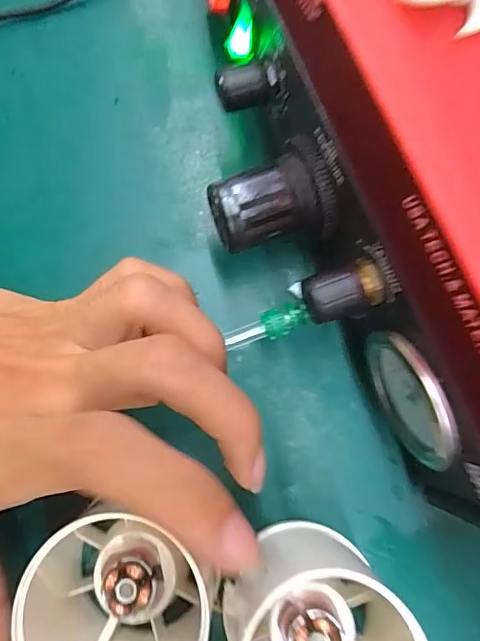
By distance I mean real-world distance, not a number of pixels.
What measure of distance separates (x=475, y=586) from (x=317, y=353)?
0.330 feet

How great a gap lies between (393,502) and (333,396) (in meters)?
0.04

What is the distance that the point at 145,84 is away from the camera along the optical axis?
210 mm

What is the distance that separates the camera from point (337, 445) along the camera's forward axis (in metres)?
0.19

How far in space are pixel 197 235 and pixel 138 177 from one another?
0.04 m

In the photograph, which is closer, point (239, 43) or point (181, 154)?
point (239, 43)

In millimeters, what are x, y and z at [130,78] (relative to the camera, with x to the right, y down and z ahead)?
(-50, -111, 209)

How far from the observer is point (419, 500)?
0.19 m

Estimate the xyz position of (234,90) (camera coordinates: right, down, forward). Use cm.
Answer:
(-0.2, -8.4, 16.8)

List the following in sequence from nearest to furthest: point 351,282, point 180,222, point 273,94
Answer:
1. point 351,282
2. point 273,94
3. point 180,222

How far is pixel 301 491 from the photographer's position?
0.604 feet

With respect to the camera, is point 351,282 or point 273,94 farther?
point 273,94

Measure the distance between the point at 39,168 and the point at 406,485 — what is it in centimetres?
19.9

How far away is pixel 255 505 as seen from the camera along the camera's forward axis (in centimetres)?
18.2

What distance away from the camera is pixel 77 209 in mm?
200

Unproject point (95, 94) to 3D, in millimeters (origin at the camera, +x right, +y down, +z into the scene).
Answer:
(-66, -103, 209)

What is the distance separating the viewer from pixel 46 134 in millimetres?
205

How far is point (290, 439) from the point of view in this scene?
188 millimetres

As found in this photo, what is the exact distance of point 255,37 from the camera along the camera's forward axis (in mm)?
174

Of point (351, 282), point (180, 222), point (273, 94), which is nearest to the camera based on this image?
point (351, 282)

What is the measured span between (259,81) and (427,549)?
0.598 feet

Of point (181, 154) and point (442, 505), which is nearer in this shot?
point (442, 505)

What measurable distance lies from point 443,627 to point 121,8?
0.964 ft
